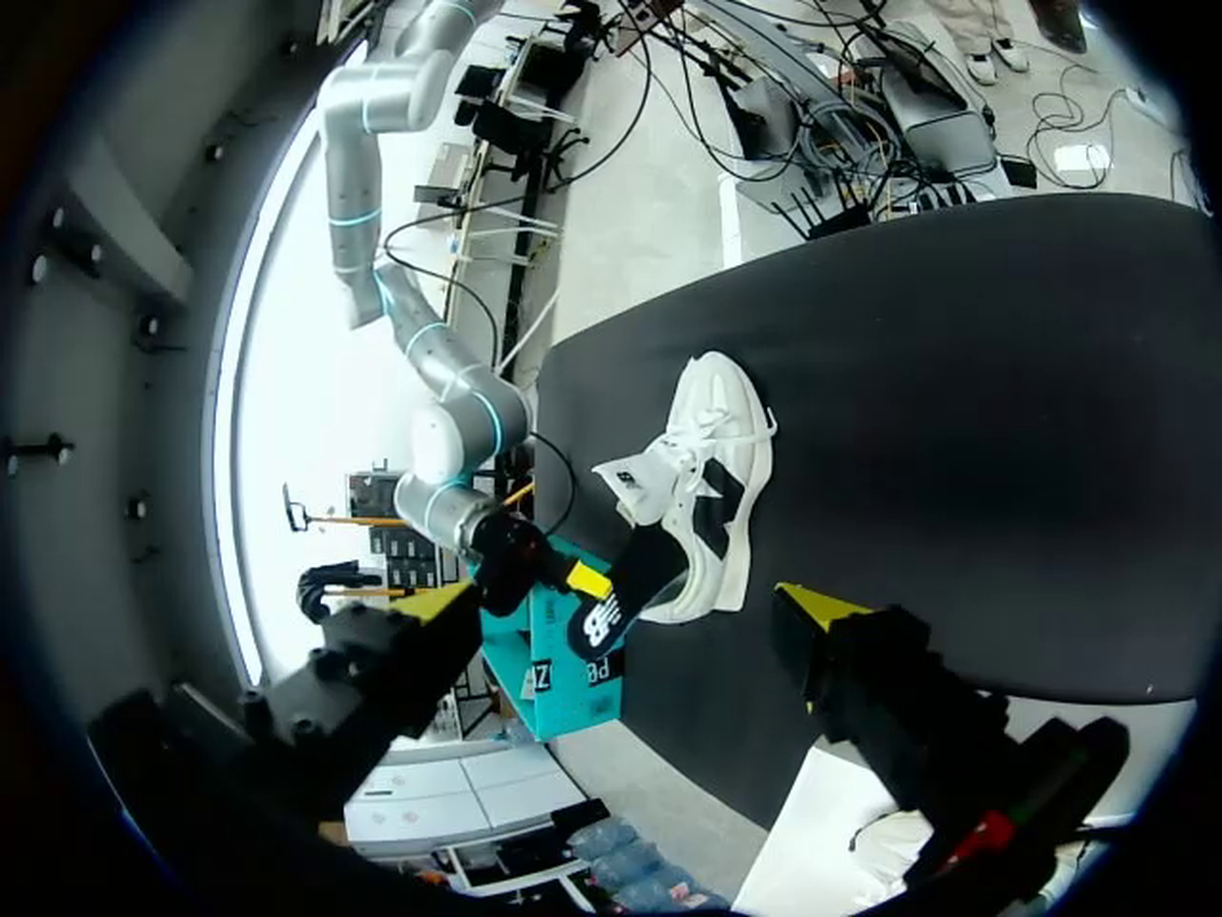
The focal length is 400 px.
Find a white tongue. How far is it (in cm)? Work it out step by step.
Position in the image: (638, 478)
Edges: (627, 459), (663, 515)
Span in the image = √((663 − 627)² + (515 − 459)²) = 67 px
Physical span ≈ 6.2 cm
Depth = focal length × physical span / span in the image = 400 × 6.2 / 67 = 37.0 cm
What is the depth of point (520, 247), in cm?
342.0
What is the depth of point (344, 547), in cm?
263.6
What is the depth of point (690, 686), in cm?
46.5
